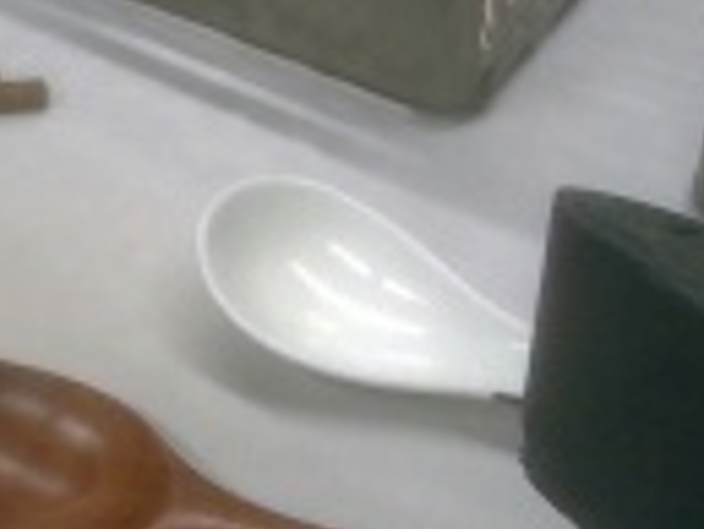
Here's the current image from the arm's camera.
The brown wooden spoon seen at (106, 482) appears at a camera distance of twenty-one centimetres.
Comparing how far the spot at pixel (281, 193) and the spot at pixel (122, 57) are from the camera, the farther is the spot at pixel (122, 57).
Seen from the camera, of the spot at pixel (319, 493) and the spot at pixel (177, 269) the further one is the spot at pixel (177, 269).
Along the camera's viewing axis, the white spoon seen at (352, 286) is twenty-five centimetres out.
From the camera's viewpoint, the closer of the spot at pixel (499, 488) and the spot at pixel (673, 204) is the spot at pixel (499, 488).
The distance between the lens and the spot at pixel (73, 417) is twenty-two centimetres.
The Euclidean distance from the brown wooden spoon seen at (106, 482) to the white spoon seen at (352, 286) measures seven centimetres.
